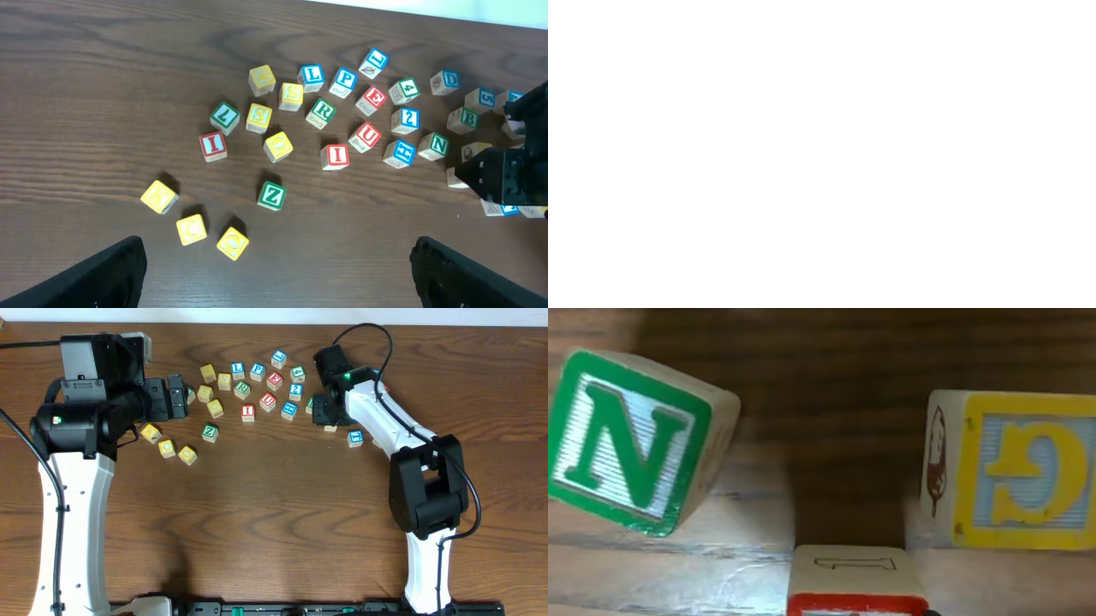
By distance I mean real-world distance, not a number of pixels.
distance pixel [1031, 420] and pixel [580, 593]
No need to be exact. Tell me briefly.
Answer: Going straight from pixel [1031, 420] to pixel [580, 593] covers 12 cm.
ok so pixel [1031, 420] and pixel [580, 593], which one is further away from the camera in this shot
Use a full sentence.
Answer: Of the two, pixel [1031, 420] and pixel [580, 593], the farther is pixel [580, 593].
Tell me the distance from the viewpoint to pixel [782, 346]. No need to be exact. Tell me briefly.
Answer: The distance between the lens and pixel [782, 346] is 12 cm.
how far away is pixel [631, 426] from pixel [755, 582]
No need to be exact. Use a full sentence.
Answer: Pixel [631, 426] lies at a distance from pixel [755, 582] of about 6 cm.
